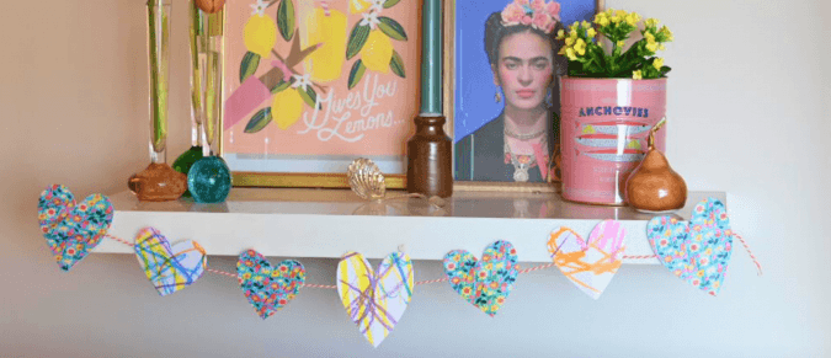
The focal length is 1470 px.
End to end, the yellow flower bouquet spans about 0.4 ft.
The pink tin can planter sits 5.5 ft from the camera.
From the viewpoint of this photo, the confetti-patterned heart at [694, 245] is 5.2 ft away.
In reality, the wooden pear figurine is 0.2 ft wide.
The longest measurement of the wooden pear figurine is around 0.3 ft.
